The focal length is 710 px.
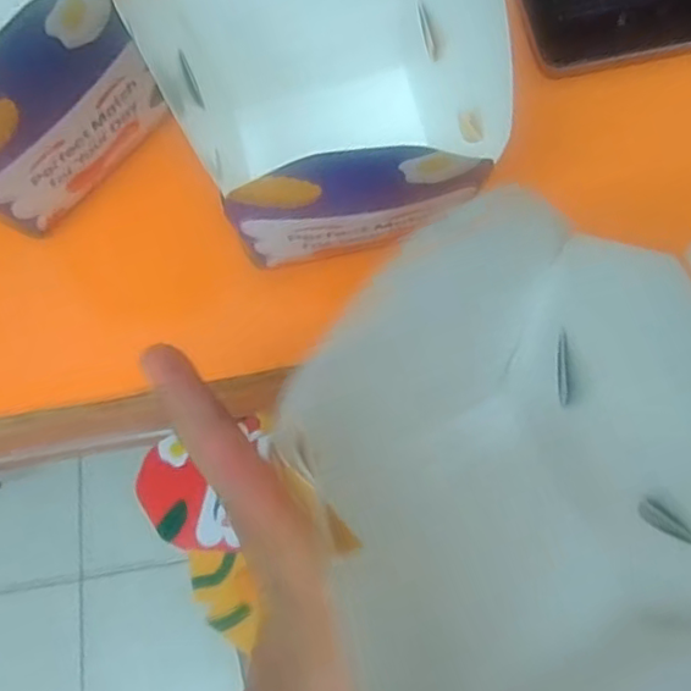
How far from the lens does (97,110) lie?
299mm

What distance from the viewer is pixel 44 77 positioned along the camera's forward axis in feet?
0.861

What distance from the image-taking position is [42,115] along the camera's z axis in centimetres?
27.4

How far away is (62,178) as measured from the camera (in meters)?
0.313

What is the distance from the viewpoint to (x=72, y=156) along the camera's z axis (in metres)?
0.307

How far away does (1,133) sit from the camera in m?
0.262

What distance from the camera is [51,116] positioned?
0.912 ft

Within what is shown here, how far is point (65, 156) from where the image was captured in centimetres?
30.2

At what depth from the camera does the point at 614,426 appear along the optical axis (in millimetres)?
208
